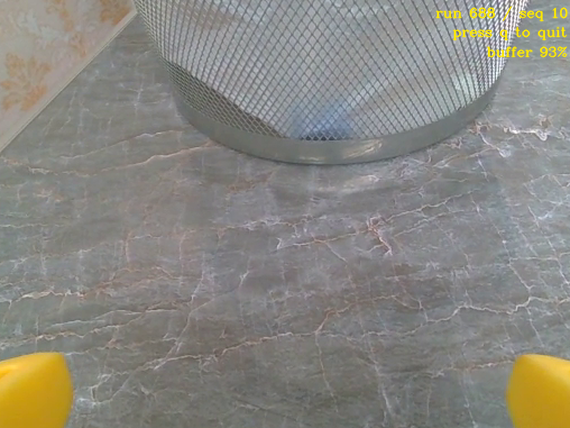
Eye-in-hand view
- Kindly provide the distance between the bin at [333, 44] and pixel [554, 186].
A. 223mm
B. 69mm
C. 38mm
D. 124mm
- D
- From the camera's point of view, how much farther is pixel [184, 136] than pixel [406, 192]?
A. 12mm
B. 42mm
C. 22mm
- B
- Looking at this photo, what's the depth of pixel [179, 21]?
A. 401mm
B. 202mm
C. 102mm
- B
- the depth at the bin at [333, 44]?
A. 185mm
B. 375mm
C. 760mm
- A
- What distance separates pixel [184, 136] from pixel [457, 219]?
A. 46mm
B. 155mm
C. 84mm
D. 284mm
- B
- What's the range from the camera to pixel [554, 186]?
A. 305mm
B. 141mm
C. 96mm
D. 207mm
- D
